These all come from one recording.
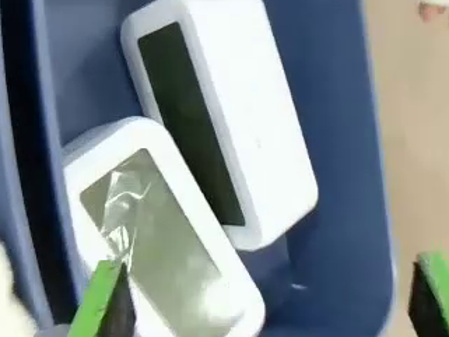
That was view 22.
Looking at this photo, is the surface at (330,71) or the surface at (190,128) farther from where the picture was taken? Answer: surface at (330,71)
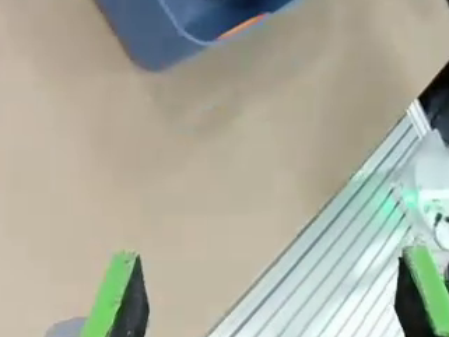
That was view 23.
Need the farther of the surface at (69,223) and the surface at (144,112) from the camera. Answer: surface at (144,112)
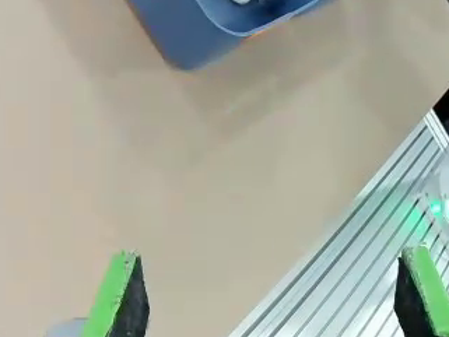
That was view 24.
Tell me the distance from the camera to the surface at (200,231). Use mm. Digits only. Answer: 498
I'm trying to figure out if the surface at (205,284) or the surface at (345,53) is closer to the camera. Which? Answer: surface at (205,284)
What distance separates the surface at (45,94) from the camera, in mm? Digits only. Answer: 445
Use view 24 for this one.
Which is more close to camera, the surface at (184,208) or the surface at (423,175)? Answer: surface at (184,208)
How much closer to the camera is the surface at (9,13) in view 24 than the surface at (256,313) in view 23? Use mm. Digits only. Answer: 266
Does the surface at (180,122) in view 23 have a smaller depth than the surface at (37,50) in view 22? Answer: No.
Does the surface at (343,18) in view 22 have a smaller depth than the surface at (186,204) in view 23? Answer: Yes.
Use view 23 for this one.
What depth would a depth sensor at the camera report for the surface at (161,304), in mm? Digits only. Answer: 472
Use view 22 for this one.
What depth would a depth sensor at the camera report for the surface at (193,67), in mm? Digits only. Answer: 237
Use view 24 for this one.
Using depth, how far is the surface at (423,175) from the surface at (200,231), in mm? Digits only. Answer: 653
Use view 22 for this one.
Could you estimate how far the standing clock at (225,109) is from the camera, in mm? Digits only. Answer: 235
